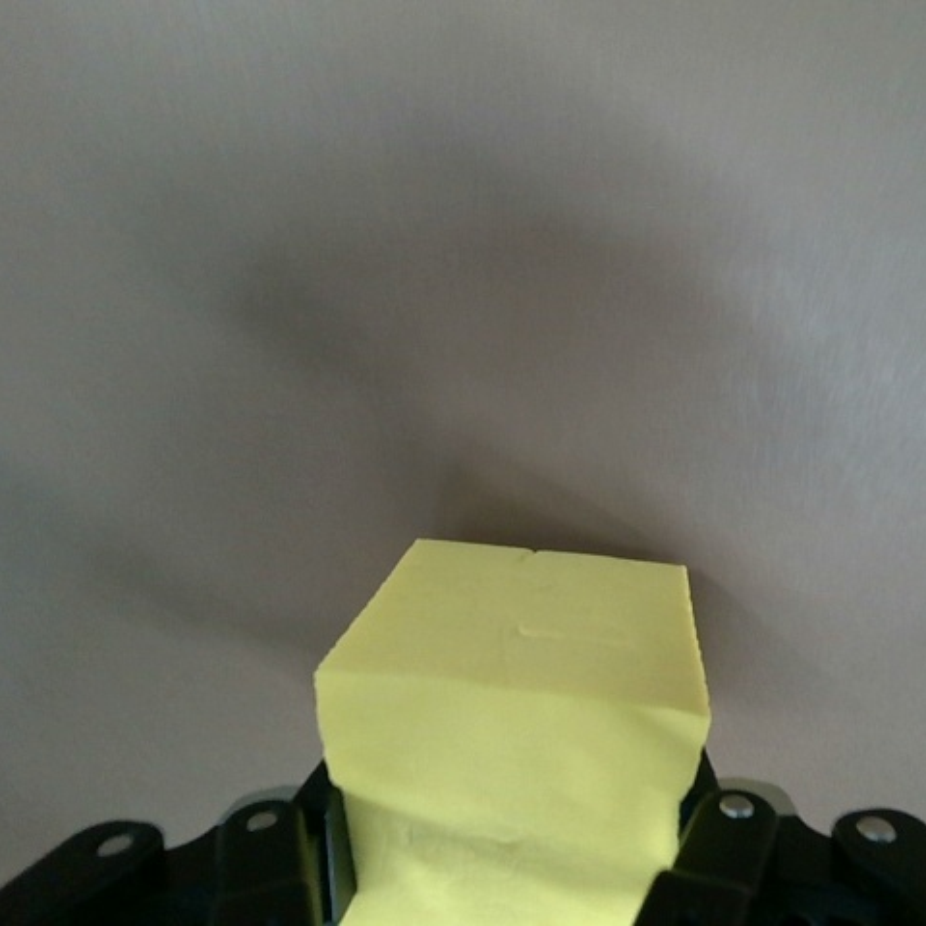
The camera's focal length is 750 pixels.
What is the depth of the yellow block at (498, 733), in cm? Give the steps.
Actual span ≈ 5.8 cm
Endpoints: (323, 733), (705, 733)
Span in the image = 705 - 323 = 382 px
Distance = focal length × actual span / span in the image = 750 × 5.8 / 382 = 11.4 cm
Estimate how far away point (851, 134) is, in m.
0.150
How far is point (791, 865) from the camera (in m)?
0.105
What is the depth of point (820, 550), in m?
0.171
